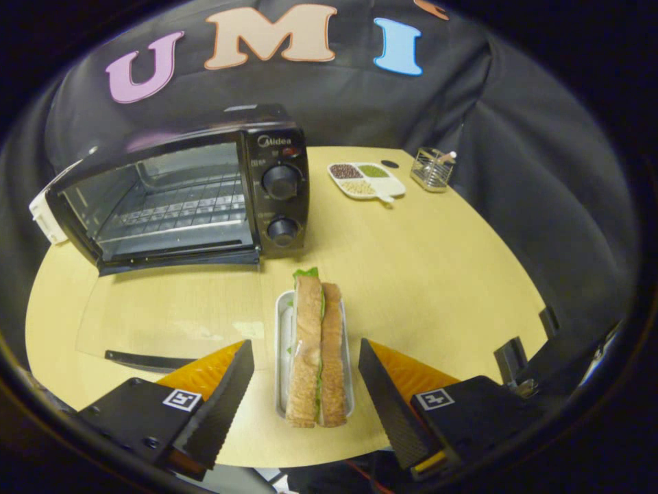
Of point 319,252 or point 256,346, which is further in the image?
point 319,252

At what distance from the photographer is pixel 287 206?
23.3 cm

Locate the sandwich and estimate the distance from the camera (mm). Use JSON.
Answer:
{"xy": [315, 349], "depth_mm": 115}

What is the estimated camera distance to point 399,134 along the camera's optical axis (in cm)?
64.3

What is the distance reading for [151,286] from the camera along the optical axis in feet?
0.778

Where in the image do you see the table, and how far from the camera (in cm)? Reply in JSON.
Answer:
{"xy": [430, 274], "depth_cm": 30.6}

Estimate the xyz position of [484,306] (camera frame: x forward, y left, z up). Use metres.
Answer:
(0.270, -0.238, -0.098)

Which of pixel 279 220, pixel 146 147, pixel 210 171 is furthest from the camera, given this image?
pixel 210 171

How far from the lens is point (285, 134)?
0.565ft

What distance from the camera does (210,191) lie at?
1.064 ft

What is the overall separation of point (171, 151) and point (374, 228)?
319 mm

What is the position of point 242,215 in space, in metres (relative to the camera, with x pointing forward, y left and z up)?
(0.262, 0.106, 0.045)

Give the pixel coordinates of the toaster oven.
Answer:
(178, 198)

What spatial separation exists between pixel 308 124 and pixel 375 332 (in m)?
0.623

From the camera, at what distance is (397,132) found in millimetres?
632

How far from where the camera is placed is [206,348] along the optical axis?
19.1 cm

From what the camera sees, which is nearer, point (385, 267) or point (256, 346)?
point (256, 346)

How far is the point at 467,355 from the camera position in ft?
0.697

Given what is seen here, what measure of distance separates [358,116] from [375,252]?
0.517m

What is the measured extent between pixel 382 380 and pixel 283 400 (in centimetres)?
12.7
